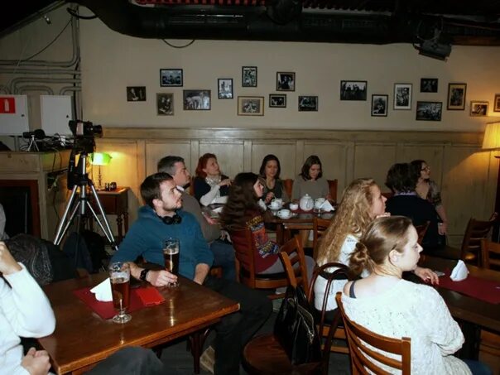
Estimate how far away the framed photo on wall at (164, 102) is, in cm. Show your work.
Edges: (165, 92), (165, 115)
True size ≈ 31.5 cm
Size in pixels = 115 - 92 = 23 px
Focal length ≈ 390 px
Distance = focal length × true size / size in pixels = 390 × 31.5 / 23 = 534.1 cm
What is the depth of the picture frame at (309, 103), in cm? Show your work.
Edges: (298, 103), (318, 103)
True size ≈ 28.5 cm
Size in pixels = 318 - 298 = 20 px
Distance = focal length × true size / size in pixels = 390 × 28.5 / 20 = 555.8 cm
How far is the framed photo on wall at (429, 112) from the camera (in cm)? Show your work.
Edges: (415, 111), (442, 111)
True size ≈ 37.6 cm
Size in pixels = 442 - 415 = 27 px
Distance = focal length × true size / size in pixels = 390 × 37.6 / 27 = 543.1 cm
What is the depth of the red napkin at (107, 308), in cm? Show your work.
Edges: (80, 299), (164, 298)
True size ≈ 35.2 cm
Size in pixels = √((164 - 80)² + (299 - 298)²) = 84 px
Distance = focal length × true size / size in pixels = 390 × 35.2 / 84 = 163.4 cm
